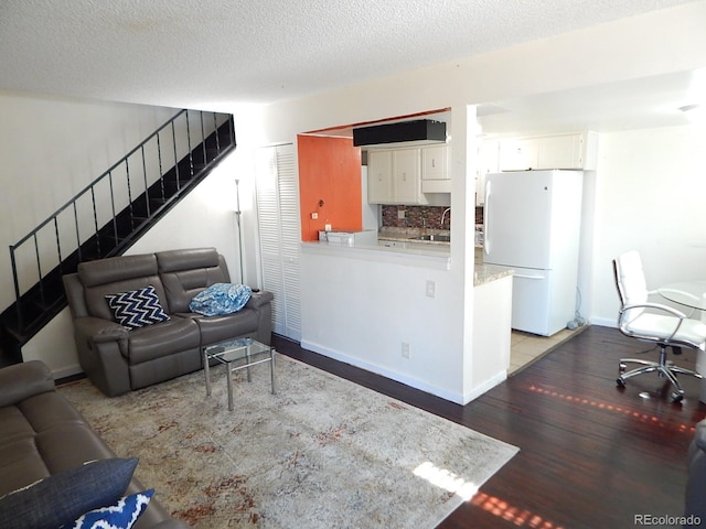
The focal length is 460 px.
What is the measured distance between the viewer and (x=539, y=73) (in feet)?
8.89

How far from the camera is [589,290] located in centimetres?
530

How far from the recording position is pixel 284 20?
223 centimetres

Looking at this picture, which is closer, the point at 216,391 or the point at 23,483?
the point at 23,483

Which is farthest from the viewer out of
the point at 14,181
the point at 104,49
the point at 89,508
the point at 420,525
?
the point at 14,181

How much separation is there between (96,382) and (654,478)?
3984 millimetres

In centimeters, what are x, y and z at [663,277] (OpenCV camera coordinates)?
(327, 13, 484)

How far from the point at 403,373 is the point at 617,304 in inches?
115

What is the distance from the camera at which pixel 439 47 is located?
2764mm

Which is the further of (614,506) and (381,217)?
(381,217)

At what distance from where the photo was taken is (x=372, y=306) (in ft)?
13.1

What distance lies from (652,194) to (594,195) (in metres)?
0.54

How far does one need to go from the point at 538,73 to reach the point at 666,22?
643 mm

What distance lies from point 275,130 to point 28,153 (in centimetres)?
244

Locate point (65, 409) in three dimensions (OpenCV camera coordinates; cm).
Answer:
(-155, 78, 248)

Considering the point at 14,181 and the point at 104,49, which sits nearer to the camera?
the point at 104,49

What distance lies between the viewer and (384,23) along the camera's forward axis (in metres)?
2.30

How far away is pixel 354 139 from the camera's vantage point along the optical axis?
405cm

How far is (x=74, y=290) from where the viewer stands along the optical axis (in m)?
4.00

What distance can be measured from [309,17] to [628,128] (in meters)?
3.93

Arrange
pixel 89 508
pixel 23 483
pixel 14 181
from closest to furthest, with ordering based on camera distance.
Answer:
1. pixel 89 508
2. pixel 23 483
3. pixel 14 181

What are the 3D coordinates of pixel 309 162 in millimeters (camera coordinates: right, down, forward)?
(-424, -993, 4473)

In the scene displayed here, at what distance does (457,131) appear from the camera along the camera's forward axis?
315 cm
